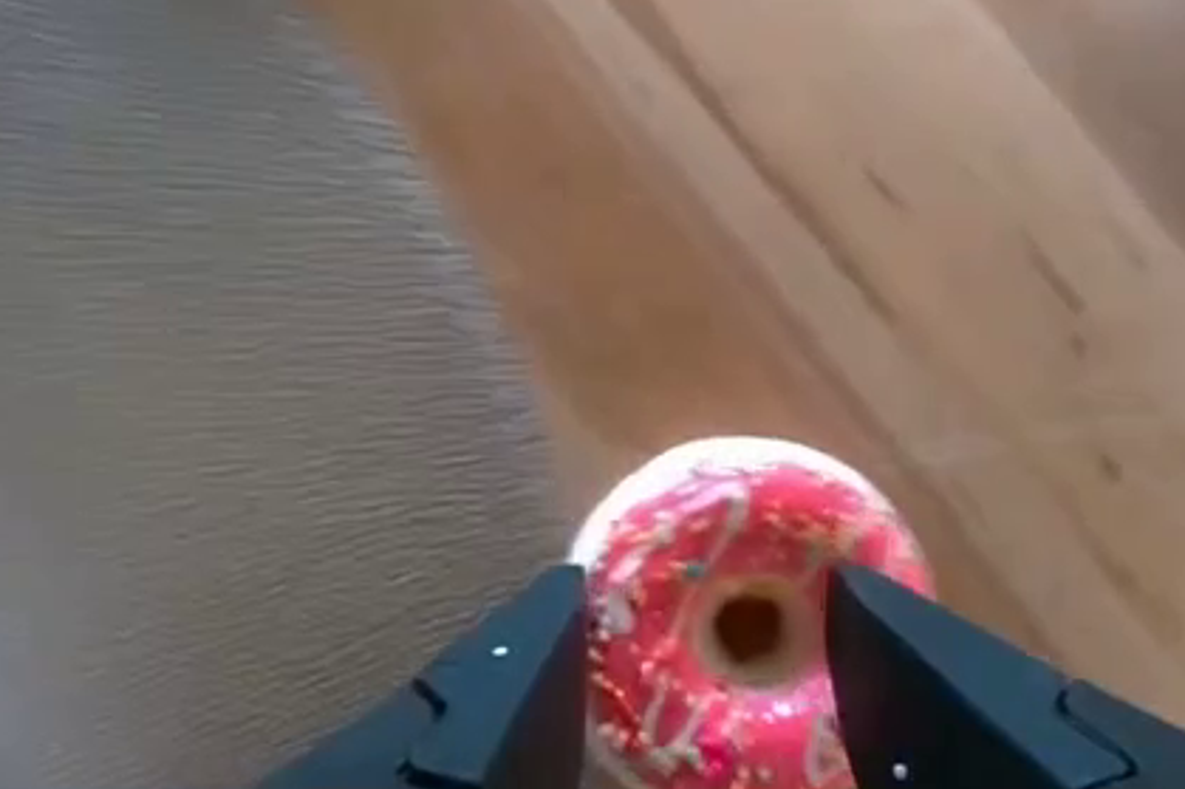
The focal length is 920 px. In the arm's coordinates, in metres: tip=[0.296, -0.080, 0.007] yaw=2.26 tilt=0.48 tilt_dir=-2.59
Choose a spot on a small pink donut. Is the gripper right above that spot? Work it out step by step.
Small pink donut: at (711, 541)
Spot straight below the gripper: (723, 596)
Gap right in the image ≈ -0.001 m
Gap up in the image ≈ 0.006 m
Image right, in the arm's axes = (cos(yaw), sin(yaw)) = (cos(2.26), sin(2.26)) = (-0.636, 0.772)
Image up, in the arm's axes = (-sin(yaw), cos(yaw)) = (-0.772, -0.636)
Move = gap right × image right + gap up × image up = -0.001 × (-0.636, 0.772) + 0.006 × (-0.772, -0.636) = (-0.004, -0.005) m
Target = tip + move = (0.296, -0.080) + (-0.004, -0.005) = (0.292, -0.085) m
Length of the move = √((-0.004)² + (-0.005)²) = 0.006 m
Lined up (within 0.02 m)? 0.006 < 0.02, so yes
